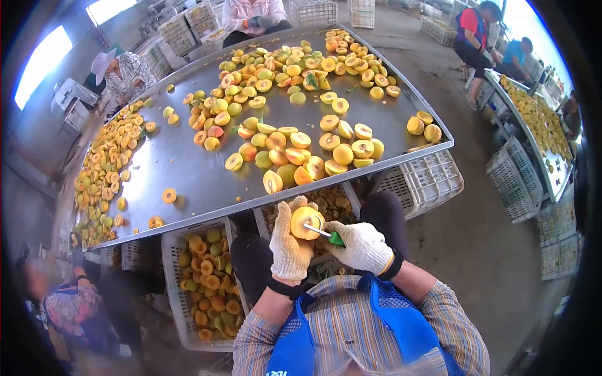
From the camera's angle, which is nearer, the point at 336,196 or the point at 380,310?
the point at 380,310

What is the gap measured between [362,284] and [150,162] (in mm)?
937

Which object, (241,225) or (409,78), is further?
(409,78)

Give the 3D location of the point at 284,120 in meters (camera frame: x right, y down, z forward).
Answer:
(-0.040, -0.238, 0.672)

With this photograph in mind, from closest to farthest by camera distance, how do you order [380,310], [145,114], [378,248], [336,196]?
[380,310] → [378,248] → [336,196] → [145,114]

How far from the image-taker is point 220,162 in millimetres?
629

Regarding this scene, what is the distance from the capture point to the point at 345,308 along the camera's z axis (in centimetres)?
28.9

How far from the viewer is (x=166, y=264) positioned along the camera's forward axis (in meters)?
0.62

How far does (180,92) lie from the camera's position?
88.2 centimetres

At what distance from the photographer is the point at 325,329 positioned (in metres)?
0.25

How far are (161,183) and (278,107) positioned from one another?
0.56 m

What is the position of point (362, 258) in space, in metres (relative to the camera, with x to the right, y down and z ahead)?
(0.122, 0.130, 0.316)

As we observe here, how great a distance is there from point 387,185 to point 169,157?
41.46 inches

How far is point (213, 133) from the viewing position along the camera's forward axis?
642 millimetres

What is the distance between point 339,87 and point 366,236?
0.64m

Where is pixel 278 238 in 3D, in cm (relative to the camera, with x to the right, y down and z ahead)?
(-3.0, 9.1, 32.6)

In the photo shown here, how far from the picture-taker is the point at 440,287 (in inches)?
10.37

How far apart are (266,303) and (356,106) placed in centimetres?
68.5

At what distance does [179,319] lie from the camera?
1.737 ft

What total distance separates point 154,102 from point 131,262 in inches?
38.78

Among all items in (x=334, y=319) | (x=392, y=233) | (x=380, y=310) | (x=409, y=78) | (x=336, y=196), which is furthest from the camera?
(x=409, y=78)

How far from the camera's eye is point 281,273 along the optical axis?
317 millimetres
